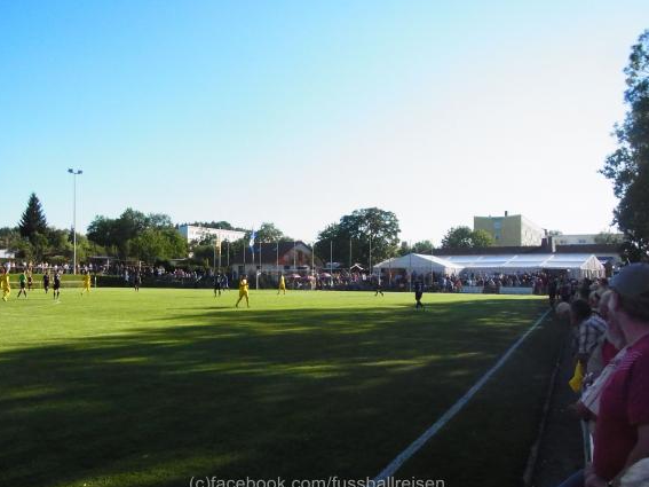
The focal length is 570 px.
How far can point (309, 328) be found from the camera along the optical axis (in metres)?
18.8

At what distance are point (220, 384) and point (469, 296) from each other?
44.3 m

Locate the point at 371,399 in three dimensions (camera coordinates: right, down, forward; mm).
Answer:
(693, 2303, 8479)

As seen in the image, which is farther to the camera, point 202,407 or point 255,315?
point 255,315

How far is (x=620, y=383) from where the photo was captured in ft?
8.34

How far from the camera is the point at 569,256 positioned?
71606mm

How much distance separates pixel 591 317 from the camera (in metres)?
7.02

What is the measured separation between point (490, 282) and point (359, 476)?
2376 inches

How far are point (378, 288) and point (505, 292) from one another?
46.5 feet

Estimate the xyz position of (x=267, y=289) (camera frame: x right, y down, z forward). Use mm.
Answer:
(-6788, 5436, 67706)

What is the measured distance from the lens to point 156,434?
6514 millimetres

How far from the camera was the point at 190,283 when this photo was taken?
69.6 m

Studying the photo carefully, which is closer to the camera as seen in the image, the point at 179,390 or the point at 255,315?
the point at 179,390

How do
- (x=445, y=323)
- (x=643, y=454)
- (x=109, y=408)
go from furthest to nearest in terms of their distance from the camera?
(x=445, y=323), (x=109, y=408), (x=643, y=454)

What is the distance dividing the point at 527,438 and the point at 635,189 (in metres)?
30.6

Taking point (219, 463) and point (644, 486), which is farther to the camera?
point (219, 463)

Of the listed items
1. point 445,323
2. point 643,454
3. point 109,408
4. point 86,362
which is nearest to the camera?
point 643,454

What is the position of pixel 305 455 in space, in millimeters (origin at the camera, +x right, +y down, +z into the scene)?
(-200, 2171, 5872)

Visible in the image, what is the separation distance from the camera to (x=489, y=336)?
17.6m

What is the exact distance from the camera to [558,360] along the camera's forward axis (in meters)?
13.6

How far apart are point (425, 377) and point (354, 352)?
3.24m

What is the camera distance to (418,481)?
17.3ft

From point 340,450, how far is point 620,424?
393 cm
